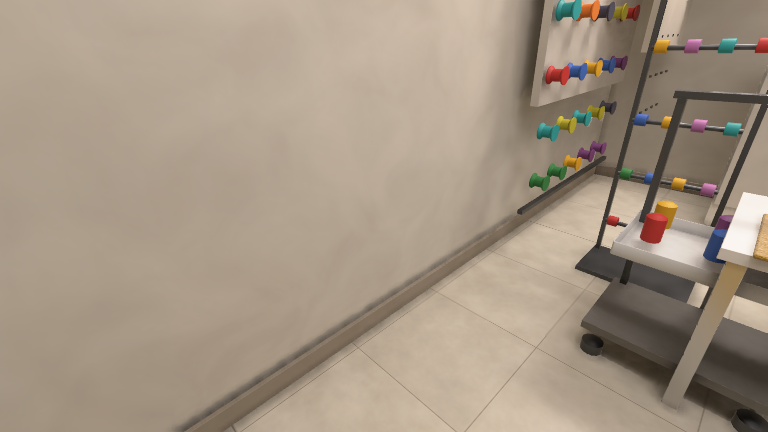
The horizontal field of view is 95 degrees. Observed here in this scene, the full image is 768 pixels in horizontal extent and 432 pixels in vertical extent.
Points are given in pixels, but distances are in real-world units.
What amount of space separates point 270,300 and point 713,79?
373.7 centimetres

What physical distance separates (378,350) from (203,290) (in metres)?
0.866

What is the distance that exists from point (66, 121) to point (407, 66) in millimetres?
1170

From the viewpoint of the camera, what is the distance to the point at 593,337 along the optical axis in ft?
5.414

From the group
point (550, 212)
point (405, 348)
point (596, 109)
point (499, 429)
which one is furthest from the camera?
point (550, 212)

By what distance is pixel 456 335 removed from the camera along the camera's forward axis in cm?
177.1

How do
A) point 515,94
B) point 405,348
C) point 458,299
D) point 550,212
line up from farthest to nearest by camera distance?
1. point 550,212
2. point 515,94
3. point 458,299
4. point 405,348

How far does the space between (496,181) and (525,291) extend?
750 mm

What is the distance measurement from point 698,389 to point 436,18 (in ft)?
6.250

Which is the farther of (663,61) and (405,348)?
(663,61)

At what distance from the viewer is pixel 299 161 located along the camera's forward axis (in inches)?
51.19

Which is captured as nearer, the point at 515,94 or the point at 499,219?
the point at 515,94

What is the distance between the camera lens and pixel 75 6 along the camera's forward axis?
790 millimetres

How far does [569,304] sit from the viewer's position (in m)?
1.944

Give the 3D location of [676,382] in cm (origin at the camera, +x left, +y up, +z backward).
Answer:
(-111.0, -63.2, -134.8)

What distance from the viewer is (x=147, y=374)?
1.150m

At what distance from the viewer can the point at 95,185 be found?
35.83 inches

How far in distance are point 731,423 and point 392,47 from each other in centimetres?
193.5

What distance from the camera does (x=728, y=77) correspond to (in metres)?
2.812

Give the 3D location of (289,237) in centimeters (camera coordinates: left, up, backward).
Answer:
(36.5, -8.3, -137.1)

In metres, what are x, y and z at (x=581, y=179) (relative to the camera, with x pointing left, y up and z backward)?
(-1.931, 0.357, -3.473)

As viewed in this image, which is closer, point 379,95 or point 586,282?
point 379,95

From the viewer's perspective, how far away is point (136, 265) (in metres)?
1.032
